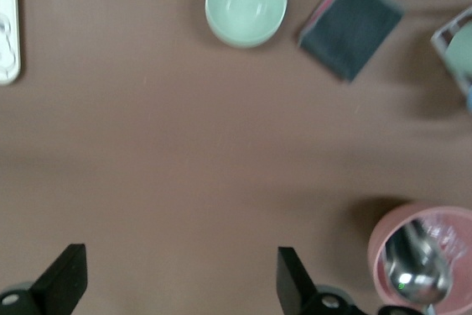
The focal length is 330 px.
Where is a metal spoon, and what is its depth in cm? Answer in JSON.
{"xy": [417, 268], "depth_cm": 53.3}
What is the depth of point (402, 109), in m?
0.554
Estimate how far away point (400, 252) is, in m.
0.543
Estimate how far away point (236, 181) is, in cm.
59.0
